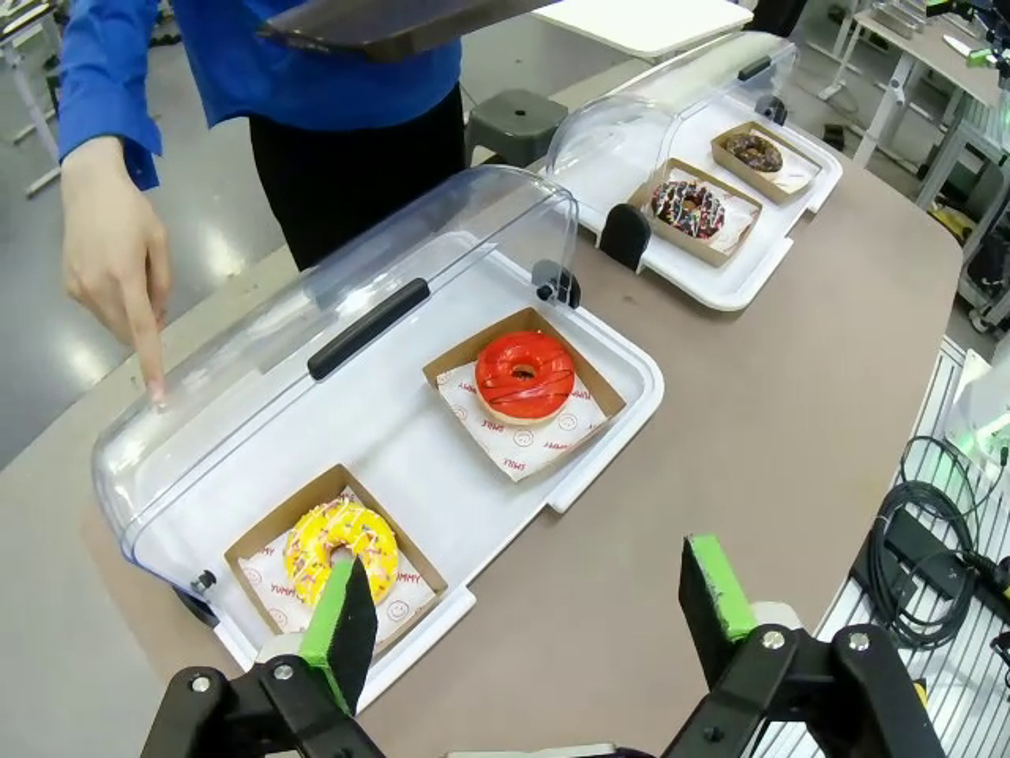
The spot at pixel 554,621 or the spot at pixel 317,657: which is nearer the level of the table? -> spot at pixel 554,621
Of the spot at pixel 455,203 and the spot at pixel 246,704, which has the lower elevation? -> spot at pixel 455,203
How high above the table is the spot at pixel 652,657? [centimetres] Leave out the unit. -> 0.0
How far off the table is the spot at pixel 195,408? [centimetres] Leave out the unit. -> 18.1
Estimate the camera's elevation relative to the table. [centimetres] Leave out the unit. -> 47.1
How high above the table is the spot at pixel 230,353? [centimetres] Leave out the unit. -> 17.9
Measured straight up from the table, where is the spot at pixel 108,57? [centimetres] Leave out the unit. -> 32.3
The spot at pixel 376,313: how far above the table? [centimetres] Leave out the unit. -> 19.9
